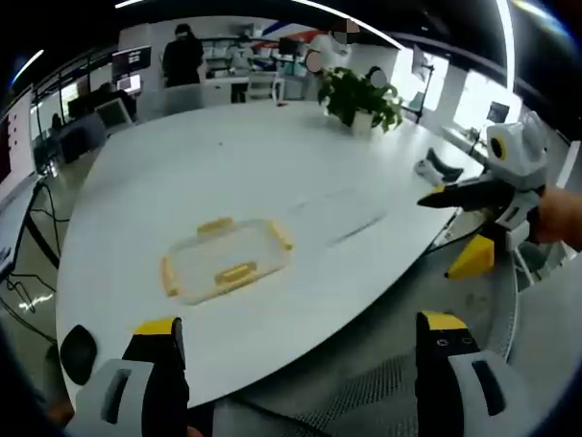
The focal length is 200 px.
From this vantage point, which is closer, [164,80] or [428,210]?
[428,210]

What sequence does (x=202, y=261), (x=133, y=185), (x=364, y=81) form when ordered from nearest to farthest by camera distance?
(x=202, y=261)
(x=133, y=185)
(x=364, y=81)

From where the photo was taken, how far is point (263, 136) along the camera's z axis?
2.148ft

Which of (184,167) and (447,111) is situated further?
(447,111)

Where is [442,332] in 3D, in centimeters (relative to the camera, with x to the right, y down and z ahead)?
(7.1, 5.4, 6.5)

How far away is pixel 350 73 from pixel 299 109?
38.9cm

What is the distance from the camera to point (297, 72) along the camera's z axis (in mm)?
3343

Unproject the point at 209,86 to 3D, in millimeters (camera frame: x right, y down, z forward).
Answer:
(-1113, -1774, 2177)

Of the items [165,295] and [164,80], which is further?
[164,80]

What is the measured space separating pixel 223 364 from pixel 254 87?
10.439 ft

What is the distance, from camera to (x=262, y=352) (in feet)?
0.66

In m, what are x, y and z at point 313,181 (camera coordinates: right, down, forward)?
(0.053, -0.089, 0.475)

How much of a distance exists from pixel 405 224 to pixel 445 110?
5.43m

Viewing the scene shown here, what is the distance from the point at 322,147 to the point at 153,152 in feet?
1.85

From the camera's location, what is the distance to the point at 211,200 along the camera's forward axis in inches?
15.23

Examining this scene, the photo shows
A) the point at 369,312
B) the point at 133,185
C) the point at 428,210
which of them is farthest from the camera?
the point at 428,210

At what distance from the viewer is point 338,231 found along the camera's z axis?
360 millimetres

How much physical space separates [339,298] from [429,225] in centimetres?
31.8

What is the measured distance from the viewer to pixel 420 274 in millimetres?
297

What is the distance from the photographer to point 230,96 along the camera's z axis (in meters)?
2.47

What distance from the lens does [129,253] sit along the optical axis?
26.8 centimetres

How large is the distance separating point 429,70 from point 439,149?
1388 mm

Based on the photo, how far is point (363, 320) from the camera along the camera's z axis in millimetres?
247
